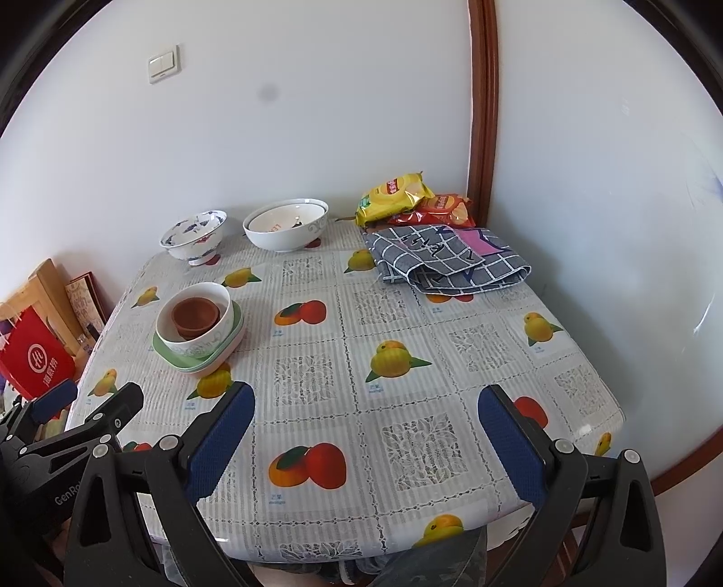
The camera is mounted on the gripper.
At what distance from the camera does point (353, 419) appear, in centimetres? 29.7 centimetres
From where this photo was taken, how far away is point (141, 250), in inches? 24.5 inches
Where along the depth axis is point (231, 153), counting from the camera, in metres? 0.556 metres
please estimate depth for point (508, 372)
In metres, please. 0.332 metres
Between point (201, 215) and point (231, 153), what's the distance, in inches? 7.0 inches
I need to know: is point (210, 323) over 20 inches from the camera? no
